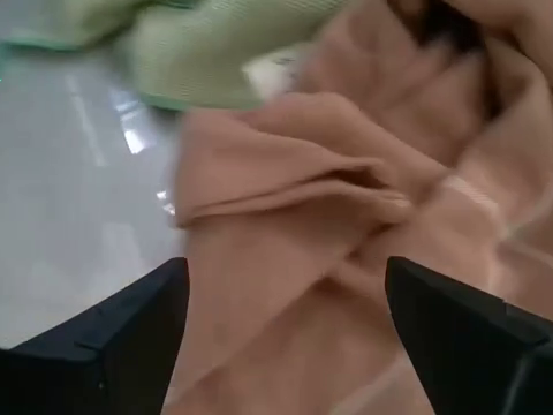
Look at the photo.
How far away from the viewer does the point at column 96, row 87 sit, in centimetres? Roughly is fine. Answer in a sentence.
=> The range from the camera to the point at column 96, row 87 is 26 cm.
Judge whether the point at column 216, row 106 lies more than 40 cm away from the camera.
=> nope
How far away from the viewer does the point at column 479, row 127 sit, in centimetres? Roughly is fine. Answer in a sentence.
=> In this image, the depth of the point at column 479, row 127 is roughly 18 cm.
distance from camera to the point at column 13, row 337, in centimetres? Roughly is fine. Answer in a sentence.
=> The point at column 13, row 337 has a depth from the camera of 20 cm.
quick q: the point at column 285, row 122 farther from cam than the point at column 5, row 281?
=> nope
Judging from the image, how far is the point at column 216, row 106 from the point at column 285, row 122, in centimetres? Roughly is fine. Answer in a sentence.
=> The vector from the point at column 216, row 106 to the point at column 285, row 122 has a length of 8 cm.
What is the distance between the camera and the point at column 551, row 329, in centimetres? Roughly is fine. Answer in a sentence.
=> The depth of the point at column 551, row 329 is 7 cm.
